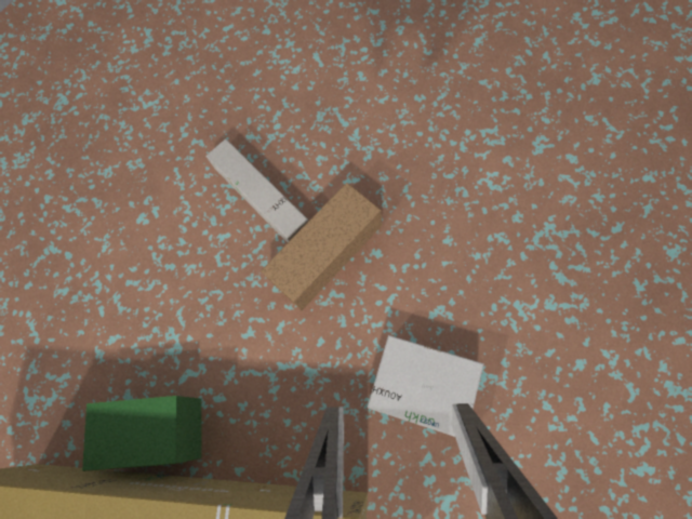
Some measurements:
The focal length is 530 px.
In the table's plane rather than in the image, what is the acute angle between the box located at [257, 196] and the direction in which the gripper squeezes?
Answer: 48°
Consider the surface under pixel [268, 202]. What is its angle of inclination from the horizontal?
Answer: 0°
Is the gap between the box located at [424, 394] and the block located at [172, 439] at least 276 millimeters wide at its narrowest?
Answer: nope
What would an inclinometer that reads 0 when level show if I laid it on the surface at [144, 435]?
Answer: 0°
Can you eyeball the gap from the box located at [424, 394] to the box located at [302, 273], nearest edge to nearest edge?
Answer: 67 millimeters
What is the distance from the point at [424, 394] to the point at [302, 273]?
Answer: 123 millimeters
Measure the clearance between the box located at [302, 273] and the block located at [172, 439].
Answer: 101 millimeters
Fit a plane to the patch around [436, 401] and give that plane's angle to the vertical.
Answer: 90°
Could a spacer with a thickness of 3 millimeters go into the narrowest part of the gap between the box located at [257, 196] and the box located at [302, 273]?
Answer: yep
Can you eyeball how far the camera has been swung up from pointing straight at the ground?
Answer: 18°
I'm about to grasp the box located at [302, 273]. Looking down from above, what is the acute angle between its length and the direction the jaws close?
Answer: 46°
